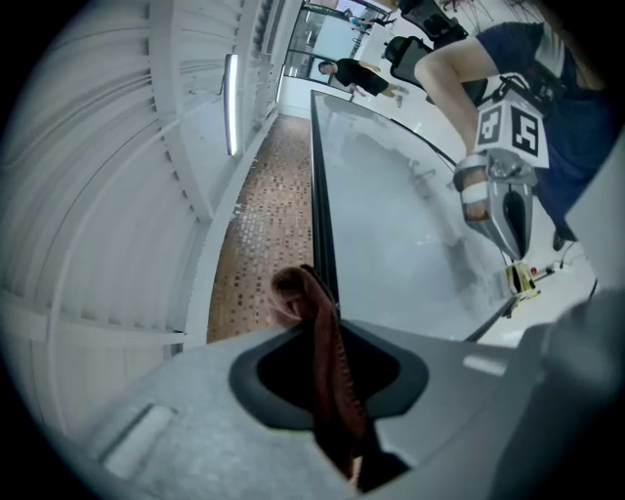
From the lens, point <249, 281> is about 161 cm away.
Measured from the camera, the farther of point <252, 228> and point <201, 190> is point <252, 228>.
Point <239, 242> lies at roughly 181 cm from the camera.
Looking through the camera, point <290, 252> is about 191 cm away.
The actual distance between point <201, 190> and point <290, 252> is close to 125 cm.
